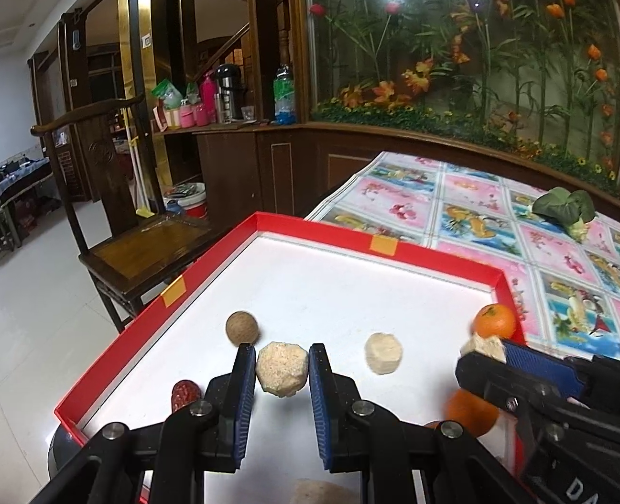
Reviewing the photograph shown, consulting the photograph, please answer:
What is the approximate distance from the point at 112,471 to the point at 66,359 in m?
1.493

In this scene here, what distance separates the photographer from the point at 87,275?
5.075ft

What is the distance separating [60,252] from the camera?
183.4 centimetres

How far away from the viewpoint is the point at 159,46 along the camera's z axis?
4.673 ft

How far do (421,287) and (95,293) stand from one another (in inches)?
69.96

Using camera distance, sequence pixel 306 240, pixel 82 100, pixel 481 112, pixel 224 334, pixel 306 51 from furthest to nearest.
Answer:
pixel 82 100 > pixel 306 51 > pixel 481 112 > pixel 306 240 > pixel 224 334

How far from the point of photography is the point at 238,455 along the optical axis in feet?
0.216

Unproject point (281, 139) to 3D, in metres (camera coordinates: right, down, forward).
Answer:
(-0.134, -0.574, 1.422)

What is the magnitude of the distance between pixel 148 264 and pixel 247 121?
3.513 feet

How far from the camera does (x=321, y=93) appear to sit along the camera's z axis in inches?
54.18

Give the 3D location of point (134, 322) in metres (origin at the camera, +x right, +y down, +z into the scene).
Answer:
(-0.114, 0.045, 0.164)

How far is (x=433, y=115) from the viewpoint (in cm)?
120.9

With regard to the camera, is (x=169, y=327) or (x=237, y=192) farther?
(x=237, y=192)

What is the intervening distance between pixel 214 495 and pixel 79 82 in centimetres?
383.5

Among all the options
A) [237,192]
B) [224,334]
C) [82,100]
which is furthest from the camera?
[82,100]

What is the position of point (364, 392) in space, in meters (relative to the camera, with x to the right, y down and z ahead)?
(0.035, 0.084, 0.163)

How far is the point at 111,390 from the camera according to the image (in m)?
0.142

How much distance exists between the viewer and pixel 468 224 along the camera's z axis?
389mm

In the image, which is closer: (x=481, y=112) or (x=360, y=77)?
(x=481, y=112)

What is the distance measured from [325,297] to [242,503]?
0.165 metres

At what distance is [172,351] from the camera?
0.179 m

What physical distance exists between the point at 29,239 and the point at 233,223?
2.552 meters

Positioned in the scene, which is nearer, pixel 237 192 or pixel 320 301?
pixel 320 301
